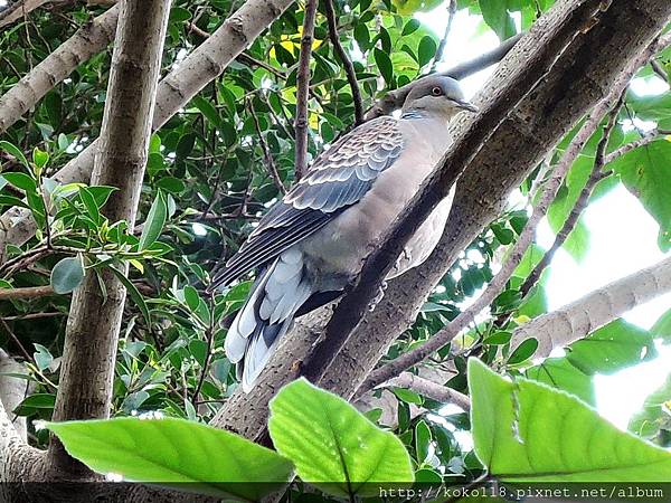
i need the depth for the large green leaf at 177,456
Use centimeters. Answer: 66.1
